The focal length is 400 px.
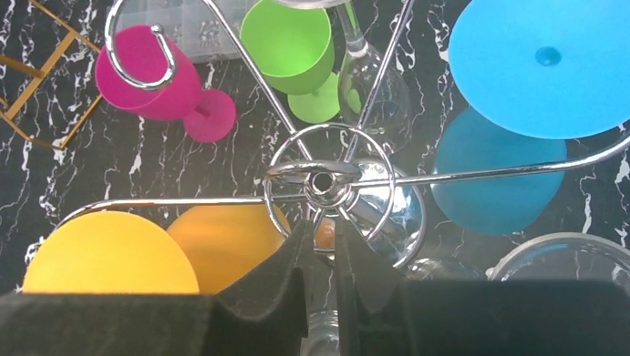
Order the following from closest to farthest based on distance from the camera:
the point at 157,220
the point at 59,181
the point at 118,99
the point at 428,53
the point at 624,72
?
the point at 624,72 → the point at 118,99 → the point at 428,53 → the point at 157,220 → the point at 59,181

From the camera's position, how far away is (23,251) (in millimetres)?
564

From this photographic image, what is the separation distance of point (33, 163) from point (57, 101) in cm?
9.6

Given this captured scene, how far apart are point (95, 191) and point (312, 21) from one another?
1.287 feet

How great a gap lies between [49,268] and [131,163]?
0.420 meters

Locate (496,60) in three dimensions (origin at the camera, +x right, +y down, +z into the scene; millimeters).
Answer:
(71, -46, 151)

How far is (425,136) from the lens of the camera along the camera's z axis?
0.483 m

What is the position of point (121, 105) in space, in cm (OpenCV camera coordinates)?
(-18.3, -6.9, 37.9)

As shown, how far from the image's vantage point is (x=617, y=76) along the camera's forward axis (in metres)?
0.138

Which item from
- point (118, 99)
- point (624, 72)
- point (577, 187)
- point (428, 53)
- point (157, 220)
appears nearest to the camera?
point (624, 72)

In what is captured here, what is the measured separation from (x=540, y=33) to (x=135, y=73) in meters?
0.397

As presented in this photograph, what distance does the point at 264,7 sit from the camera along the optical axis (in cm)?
36.7

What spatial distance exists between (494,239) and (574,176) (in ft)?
0.388

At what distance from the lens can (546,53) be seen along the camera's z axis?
0.493 ft

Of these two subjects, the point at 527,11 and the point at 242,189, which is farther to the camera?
the point at 242,189

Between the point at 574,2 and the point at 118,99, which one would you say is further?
the point at 118,99

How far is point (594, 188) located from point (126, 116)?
608 mm

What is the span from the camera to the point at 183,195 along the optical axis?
1.741 ft

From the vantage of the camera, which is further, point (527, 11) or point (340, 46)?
point (340, 46)

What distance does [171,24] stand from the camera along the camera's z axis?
53.2 centimetres

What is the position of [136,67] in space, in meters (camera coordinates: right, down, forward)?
(-0.189, -0.117, 0.422)

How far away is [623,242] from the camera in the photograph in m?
0.428

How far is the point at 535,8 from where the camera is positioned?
0.502 ft
